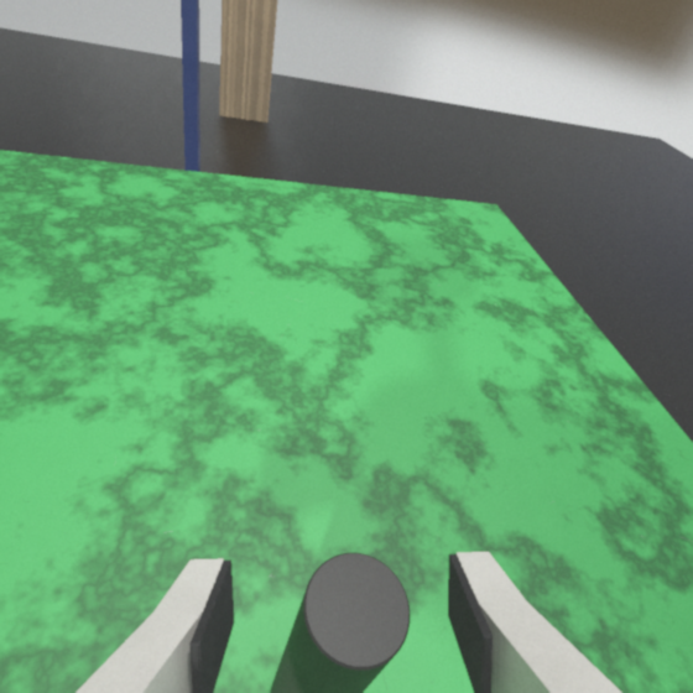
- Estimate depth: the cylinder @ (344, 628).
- Depth: 9.9 cm.
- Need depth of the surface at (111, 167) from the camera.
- 38.2 cm.
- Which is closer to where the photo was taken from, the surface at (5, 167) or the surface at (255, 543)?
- Should be the surface at (255, 543).
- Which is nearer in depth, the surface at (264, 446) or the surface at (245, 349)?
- The nearer one is the surface at (264, 446).
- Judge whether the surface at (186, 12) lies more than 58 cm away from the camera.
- yes
